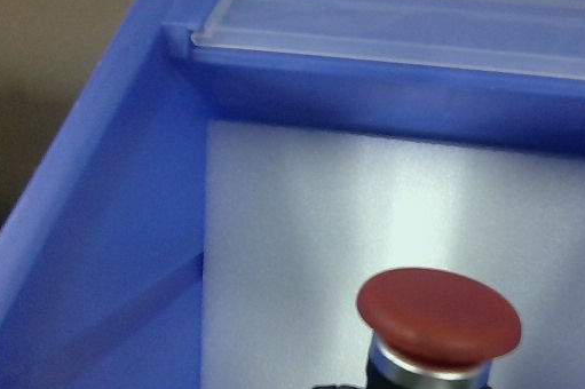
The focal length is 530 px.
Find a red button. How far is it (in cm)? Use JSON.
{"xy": [441, 318], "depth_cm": 13.1}
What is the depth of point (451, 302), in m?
0.139
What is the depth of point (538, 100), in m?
0.159
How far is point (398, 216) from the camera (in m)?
0.203
